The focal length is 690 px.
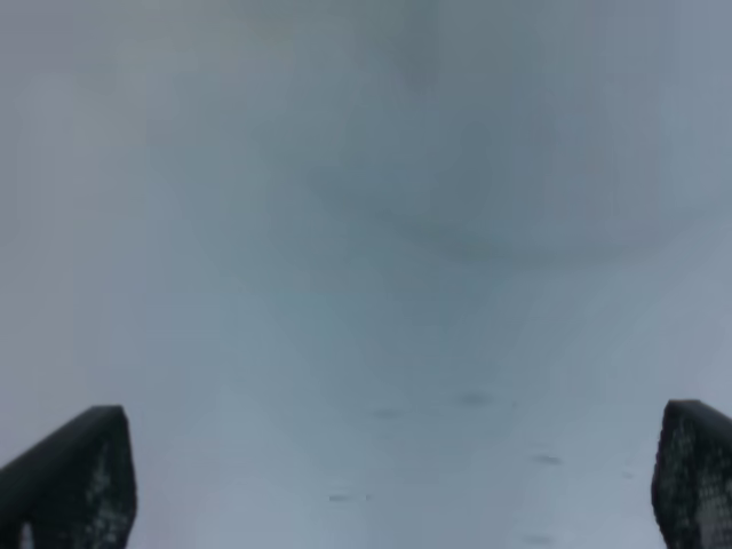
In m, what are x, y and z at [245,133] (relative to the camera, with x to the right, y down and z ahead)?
(-0.035, -0.040, 0.196)

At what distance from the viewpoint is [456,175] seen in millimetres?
198

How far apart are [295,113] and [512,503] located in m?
0.131

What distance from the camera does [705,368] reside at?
8.11 inches

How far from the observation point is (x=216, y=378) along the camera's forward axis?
0.668 ft

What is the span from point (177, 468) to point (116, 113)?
0.339 ft

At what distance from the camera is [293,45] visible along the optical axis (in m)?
0.193

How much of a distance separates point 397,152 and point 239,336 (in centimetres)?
7.0

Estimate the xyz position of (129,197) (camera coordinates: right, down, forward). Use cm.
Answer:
(-6.7, -2.2, 19.7)

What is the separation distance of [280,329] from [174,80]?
0.248 ft

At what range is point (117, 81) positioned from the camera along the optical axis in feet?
0.636

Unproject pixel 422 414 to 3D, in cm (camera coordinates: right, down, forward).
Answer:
(1.6, 4.1, 20.6)

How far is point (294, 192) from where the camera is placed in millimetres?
198

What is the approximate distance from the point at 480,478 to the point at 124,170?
13.6 centimetres

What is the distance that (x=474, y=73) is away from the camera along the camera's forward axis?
0.639 feet

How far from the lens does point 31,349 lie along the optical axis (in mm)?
202

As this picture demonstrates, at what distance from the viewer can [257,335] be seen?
0.203 m
